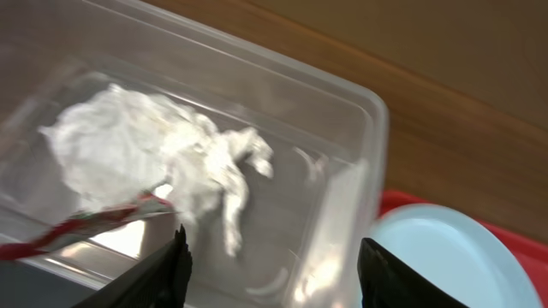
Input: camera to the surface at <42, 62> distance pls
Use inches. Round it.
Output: It's 11 inches away.
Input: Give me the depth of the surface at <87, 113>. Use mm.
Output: Maybe 247 millimeters.
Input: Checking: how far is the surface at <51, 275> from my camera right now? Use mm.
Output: Roughly 220 millimeters.
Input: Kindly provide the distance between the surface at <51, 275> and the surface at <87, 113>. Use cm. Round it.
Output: Roughly 14 centimeters in a straight line.
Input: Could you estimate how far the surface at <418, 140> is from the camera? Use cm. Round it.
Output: About 34 centimeters.
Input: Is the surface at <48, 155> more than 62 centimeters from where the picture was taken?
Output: No.
